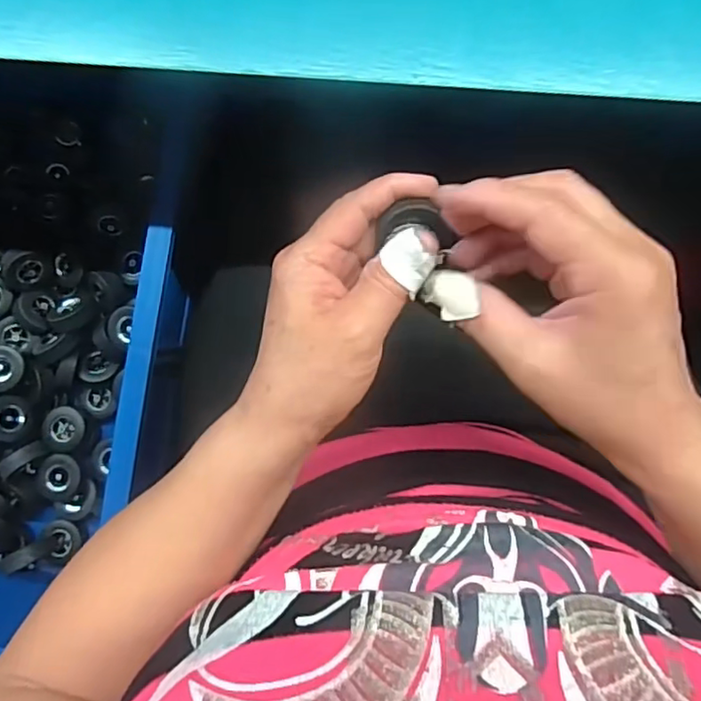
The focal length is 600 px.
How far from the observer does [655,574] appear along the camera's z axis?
10.68 inches

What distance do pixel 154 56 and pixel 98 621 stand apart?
0.269 meters

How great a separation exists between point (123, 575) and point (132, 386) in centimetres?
13.8

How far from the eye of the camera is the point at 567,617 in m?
0.230

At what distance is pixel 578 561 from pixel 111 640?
213 millimetres

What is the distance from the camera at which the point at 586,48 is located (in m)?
0.265

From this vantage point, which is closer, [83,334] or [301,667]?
[301,667]

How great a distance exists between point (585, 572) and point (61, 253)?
43.1 cm

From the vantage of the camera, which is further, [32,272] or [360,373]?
[32,272]

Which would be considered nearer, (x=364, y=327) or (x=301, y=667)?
(x=301, y=667)

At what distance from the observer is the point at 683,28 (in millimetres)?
264

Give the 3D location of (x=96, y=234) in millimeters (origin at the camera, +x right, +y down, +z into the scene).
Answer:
(-209, -96, 467)

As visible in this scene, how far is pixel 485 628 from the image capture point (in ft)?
0.741

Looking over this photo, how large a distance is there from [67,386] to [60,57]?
29.4 centimetres

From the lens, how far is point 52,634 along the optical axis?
0.296 metres

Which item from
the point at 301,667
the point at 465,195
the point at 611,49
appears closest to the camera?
the point at 301,667

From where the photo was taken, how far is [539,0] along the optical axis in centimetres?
26.7

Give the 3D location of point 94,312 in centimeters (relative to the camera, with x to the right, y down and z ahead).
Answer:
(-21.1, -3.3, 47.5)

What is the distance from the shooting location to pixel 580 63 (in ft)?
0.869

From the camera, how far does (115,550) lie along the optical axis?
303 mm

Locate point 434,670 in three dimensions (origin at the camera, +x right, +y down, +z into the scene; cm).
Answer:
(2.7, 10.5, 21.5)

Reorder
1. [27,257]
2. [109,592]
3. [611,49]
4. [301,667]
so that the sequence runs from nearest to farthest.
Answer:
[301,667]
[611,49]
[109,592]
[27,257]

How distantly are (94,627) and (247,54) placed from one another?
11.02 inches
